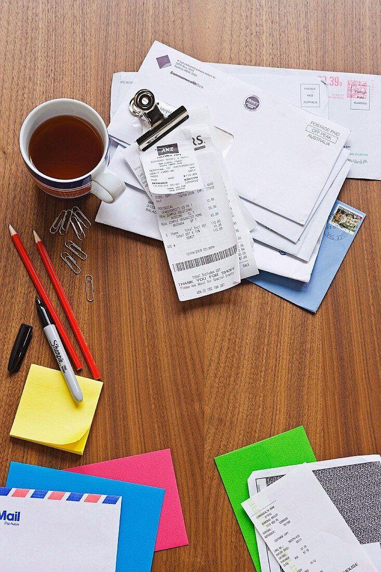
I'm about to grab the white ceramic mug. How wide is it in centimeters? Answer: Around 8.9 cm, I'd say.
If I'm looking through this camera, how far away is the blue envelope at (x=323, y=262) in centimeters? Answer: Somewhere near 82.9 cm.
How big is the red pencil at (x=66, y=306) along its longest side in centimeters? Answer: It measures roughly 17.1 cm.
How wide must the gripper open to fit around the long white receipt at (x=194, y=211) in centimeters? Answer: 7.8 cm, roughly.
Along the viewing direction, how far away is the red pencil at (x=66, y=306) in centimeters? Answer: I'd estimate 79.7 cm.
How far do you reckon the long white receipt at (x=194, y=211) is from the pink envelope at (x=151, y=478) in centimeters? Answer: Roughly 28.6 cm.
